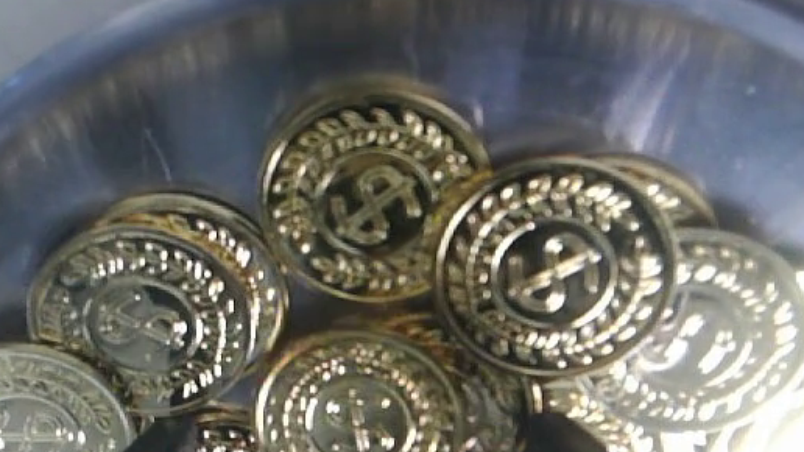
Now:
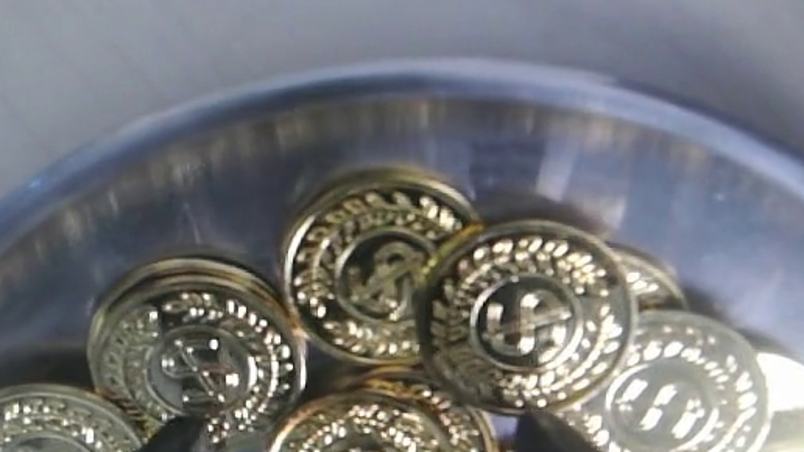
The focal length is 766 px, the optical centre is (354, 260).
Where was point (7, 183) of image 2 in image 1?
out of view
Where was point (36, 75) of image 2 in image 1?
out of view
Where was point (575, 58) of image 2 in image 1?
out of view
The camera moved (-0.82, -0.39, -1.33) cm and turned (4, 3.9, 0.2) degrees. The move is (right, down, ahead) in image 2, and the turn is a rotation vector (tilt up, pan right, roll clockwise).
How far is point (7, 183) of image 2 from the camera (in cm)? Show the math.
In image 1: out of view, so can't triangulate
Estimated depth: about 12.6 cm
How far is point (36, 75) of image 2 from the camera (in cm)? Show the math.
In image 1: out of view, so can't triangulate
Estimated depth: about 11.9 cm
